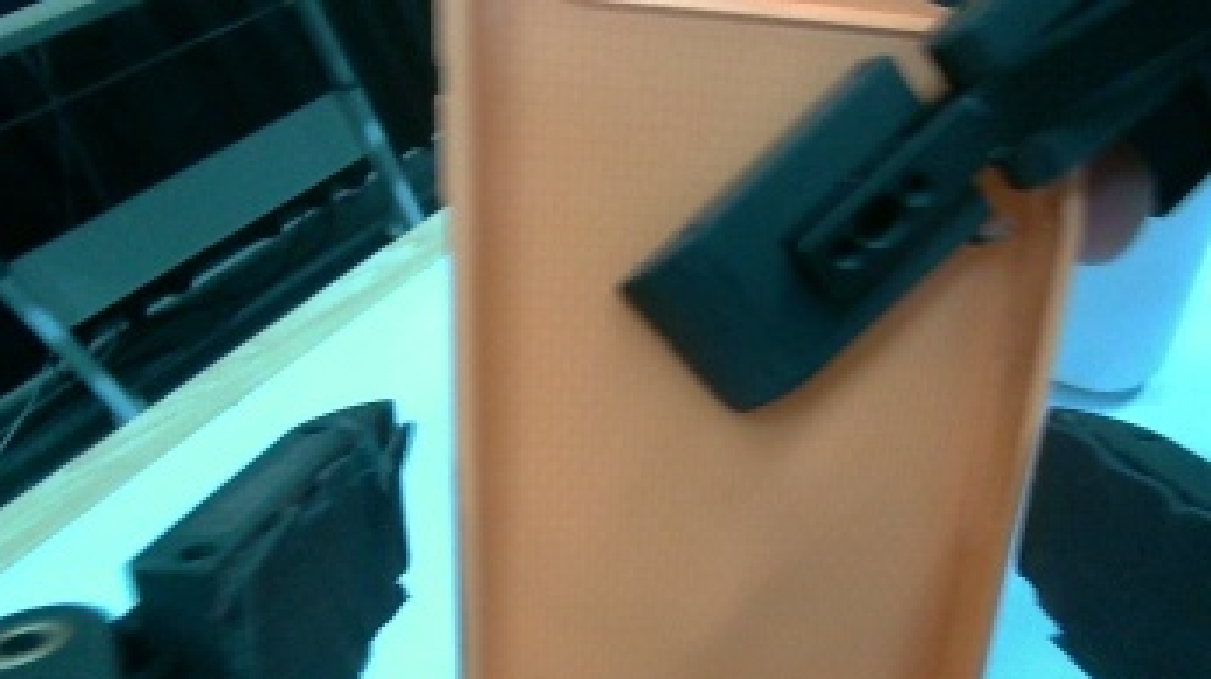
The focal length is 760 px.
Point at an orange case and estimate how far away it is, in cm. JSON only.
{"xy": [733, 568], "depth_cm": 9.1}
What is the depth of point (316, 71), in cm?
185.1
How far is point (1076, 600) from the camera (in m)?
0.083
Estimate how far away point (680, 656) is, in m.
0.092
